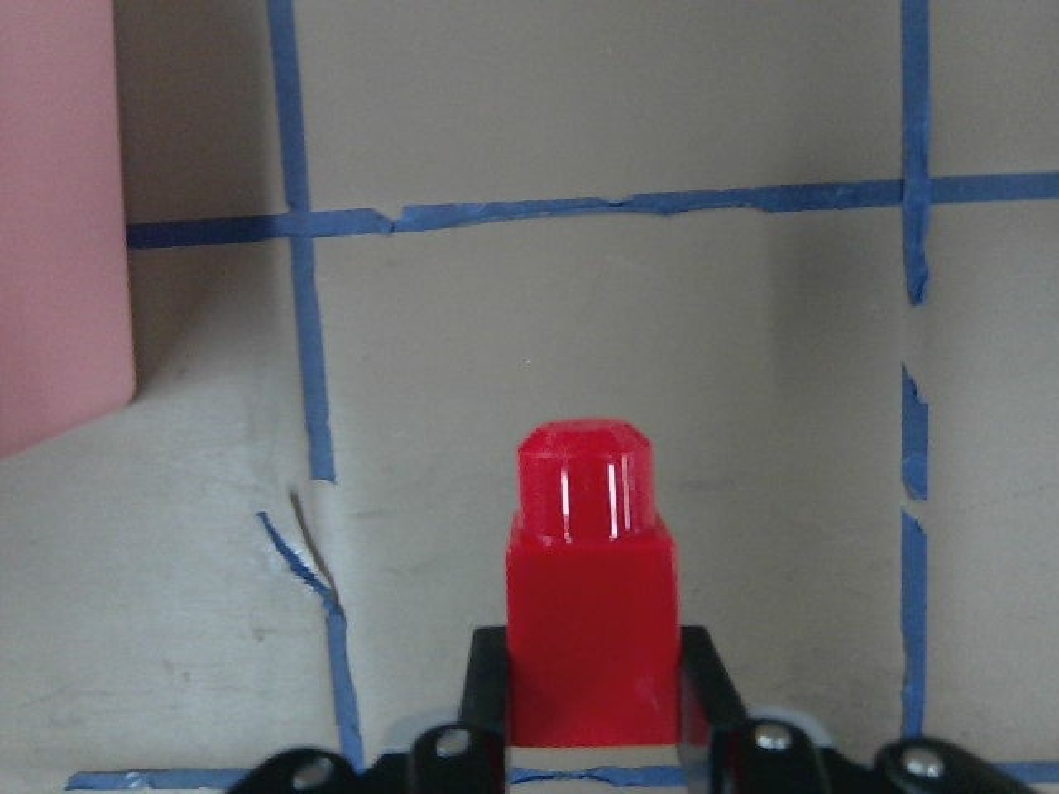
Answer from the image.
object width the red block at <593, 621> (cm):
3.0
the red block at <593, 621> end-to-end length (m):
0.061
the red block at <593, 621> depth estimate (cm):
13.9
